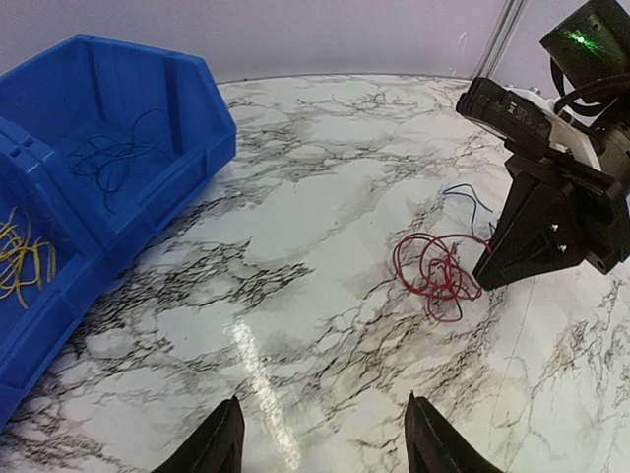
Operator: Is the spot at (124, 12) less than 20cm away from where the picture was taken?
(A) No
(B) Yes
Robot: A
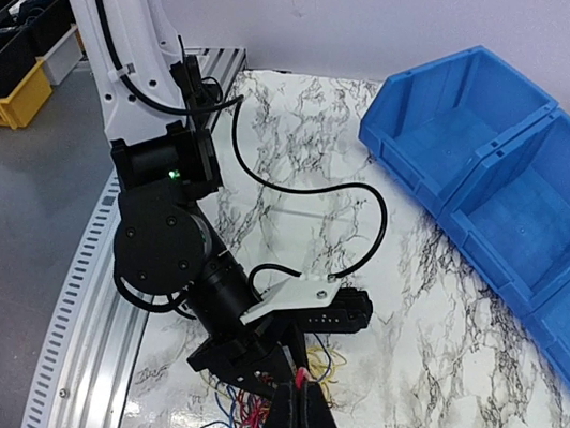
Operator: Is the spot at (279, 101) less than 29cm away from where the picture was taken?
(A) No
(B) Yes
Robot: A
